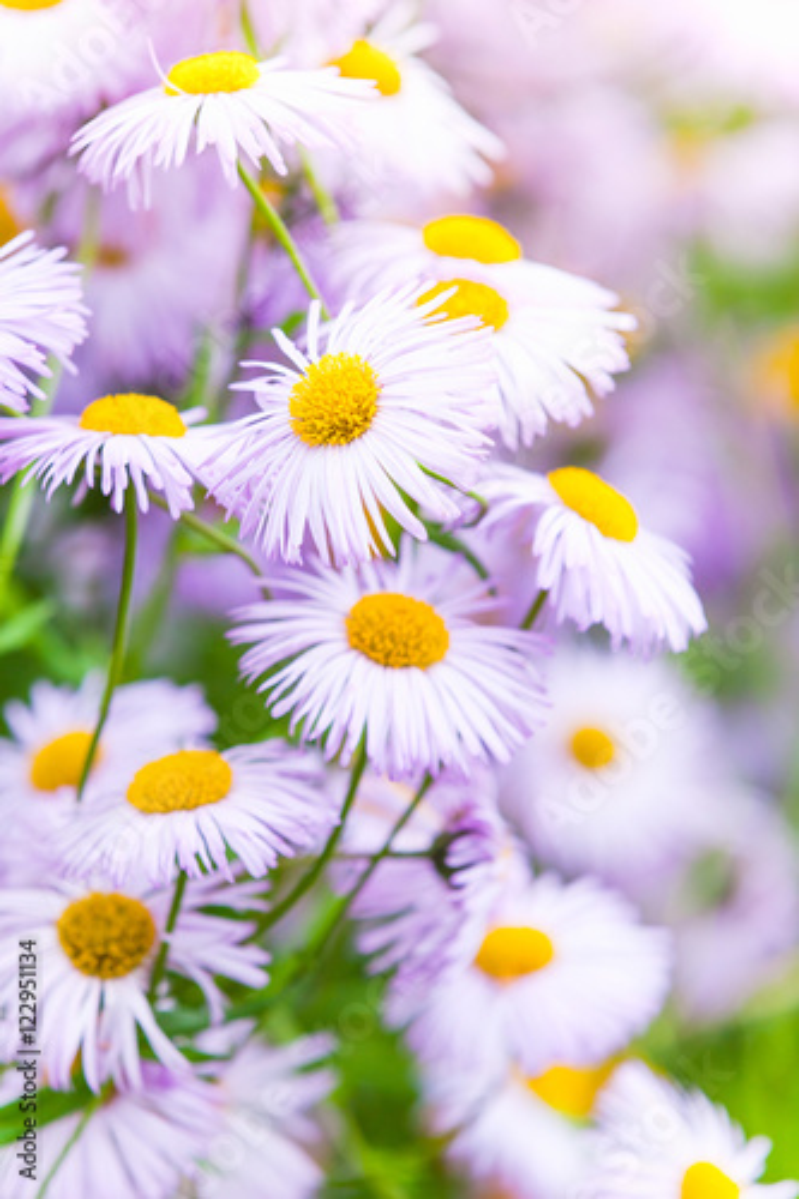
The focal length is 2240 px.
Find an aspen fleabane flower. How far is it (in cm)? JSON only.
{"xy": [394, 663], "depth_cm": 28.0}
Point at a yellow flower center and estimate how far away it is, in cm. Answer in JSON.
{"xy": [133, 416], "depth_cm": 28.3}
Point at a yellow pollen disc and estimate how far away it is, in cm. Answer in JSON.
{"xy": [181, 782], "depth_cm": 28.1}
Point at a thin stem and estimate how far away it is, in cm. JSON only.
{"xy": [116, 634], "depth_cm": 28.4}
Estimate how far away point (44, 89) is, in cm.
32.7
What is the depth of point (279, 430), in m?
0.271
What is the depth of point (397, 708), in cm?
27.1
